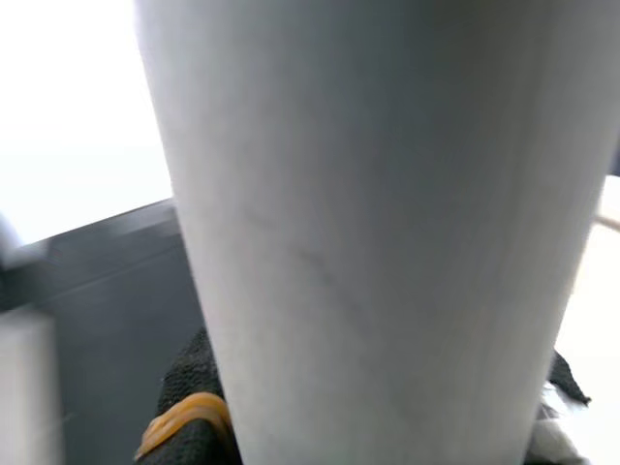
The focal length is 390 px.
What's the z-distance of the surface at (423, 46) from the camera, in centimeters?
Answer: 3.6 cm
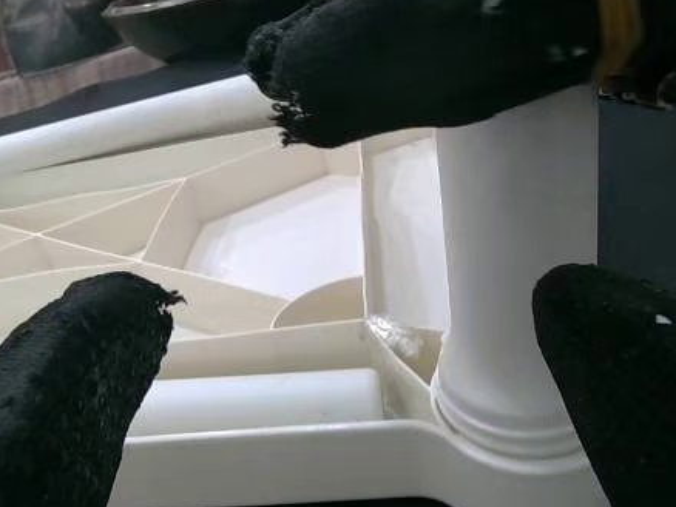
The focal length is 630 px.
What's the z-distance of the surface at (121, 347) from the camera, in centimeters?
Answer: 8.3 cm
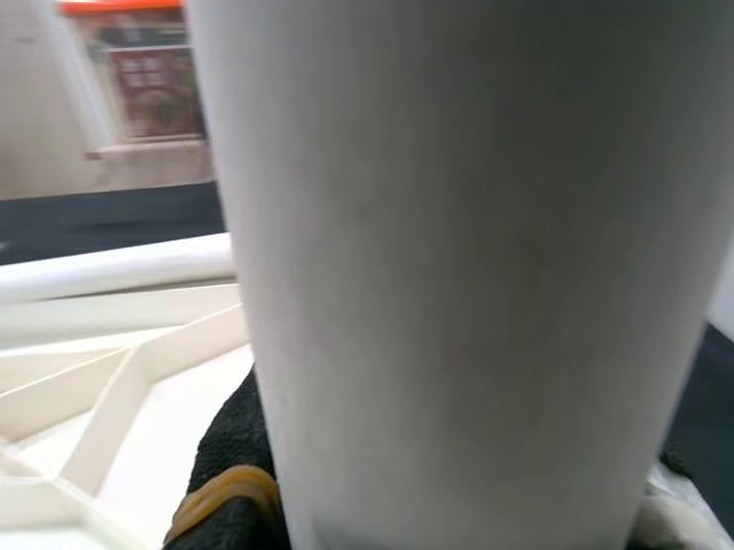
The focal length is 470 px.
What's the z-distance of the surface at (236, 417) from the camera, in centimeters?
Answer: 7.0 cm
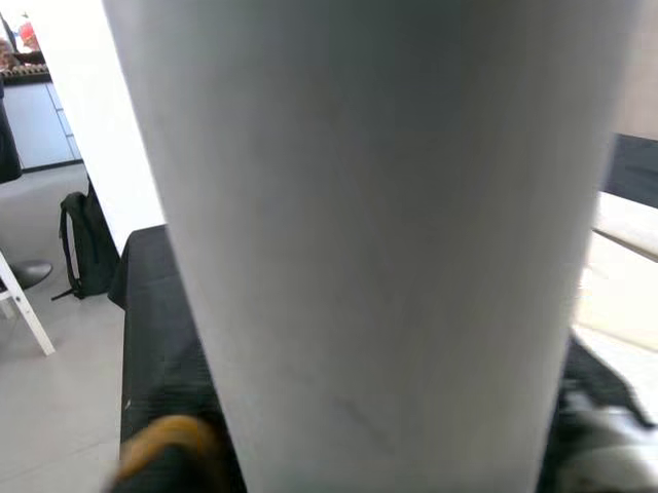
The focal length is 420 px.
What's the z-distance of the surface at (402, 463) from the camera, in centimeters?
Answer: 6.5 cm
